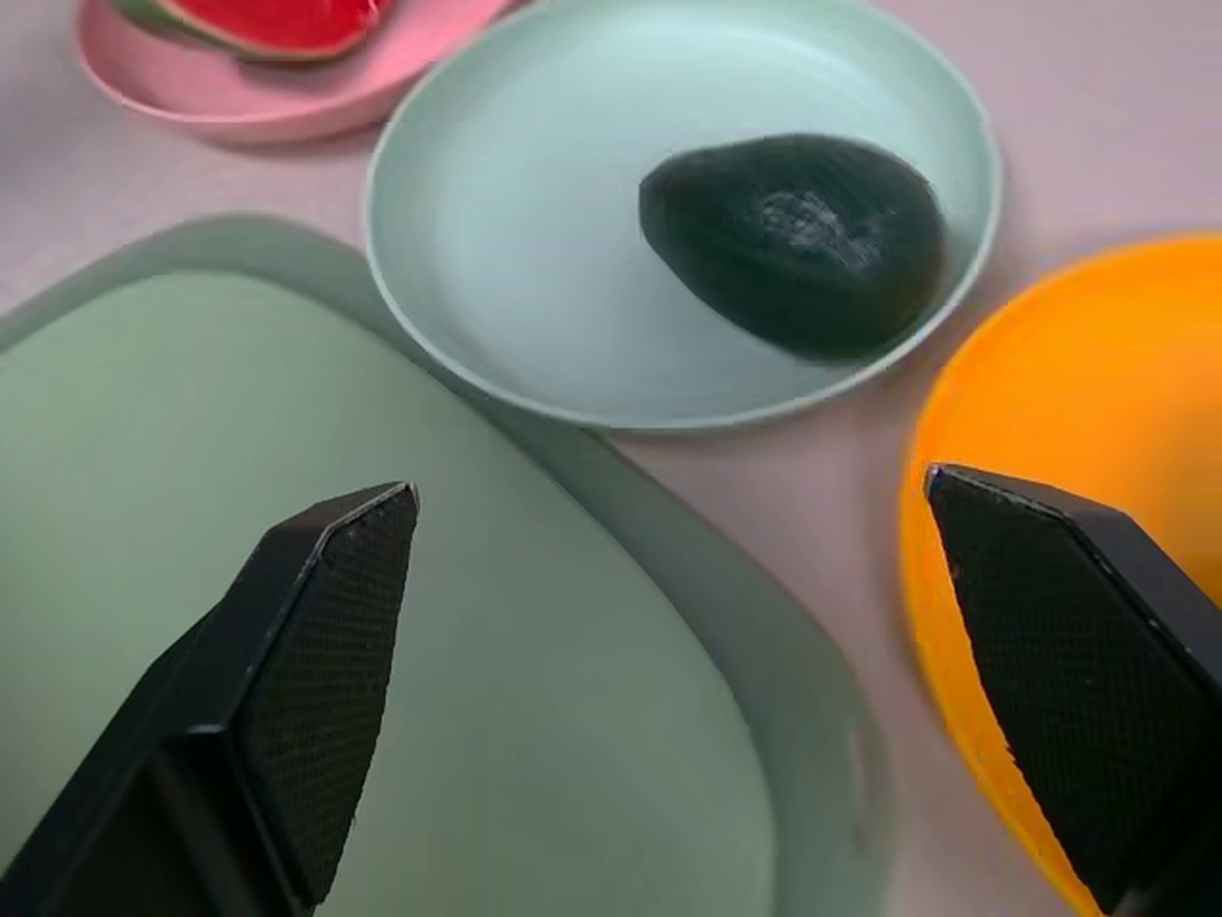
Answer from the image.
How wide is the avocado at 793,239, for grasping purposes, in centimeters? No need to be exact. 8 centimeters
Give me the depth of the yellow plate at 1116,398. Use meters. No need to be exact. 0.20 meters
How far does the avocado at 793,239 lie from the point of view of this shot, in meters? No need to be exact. 0.19 meters
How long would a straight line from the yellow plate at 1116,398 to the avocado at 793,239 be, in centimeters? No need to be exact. 10 centimeters
